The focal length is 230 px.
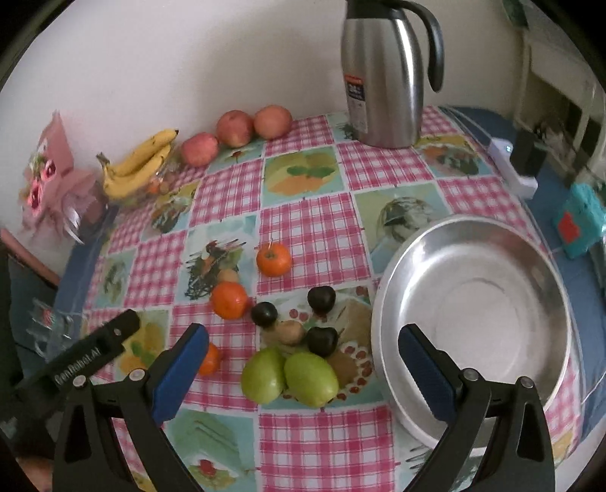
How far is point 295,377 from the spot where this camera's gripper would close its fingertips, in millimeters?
68

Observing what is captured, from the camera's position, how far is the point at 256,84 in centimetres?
35.1

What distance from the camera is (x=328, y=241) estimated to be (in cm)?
25.9

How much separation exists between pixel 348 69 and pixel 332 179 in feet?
0.563

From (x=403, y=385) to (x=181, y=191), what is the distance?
1.490 ft

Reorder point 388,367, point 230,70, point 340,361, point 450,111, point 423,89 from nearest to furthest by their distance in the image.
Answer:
point 388,367, point 340,361, point 423,89, point 230,70, point 450,111

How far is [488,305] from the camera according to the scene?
0.584ft

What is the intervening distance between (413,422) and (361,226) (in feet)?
0.680

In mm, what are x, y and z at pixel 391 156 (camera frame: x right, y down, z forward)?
(135, -157, 307)

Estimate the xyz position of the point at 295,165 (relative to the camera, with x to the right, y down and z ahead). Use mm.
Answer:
(-10, -145, 335)

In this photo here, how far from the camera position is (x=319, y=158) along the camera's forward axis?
1.095ft

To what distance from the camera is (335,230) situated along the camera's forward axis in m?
0.264

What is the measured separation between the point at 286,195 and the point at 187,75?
13.44 inches

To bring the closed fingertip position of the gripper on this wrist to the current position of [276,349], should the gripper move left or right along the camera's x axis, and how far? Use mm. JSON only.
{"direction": "left", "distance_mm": 24}

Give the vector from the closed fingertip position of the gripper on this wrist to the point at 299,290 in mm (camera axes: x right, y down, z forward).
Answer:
(-4, -5, 109)

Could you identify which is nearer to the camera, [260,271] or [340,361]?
[340,361]

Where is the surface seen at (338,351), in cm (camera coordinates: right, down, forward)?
(3.3, 8.4, 20.0)

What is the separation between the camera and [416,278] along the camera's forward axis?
0.208 metres

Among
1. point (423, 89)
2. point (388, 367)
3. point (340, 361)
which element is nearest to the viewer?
point (388, 367)

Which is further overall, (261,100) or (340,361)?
(261,100)

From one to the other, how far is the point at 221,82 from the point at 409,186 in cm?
39.7

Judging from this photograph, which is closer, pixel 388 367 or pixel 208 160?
pixel 388 367

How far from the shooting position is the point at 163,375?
0.064 m

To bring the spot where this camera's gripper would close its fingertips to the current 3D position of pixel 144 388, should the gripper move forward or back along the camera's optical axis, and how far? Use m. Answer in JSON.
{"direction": "back", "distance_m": 0.073}

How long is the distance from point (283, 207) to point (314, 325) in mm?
162

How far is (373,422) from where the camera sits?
0.521 ft

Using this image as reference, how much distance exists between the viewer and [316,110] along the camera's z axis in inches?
16.10
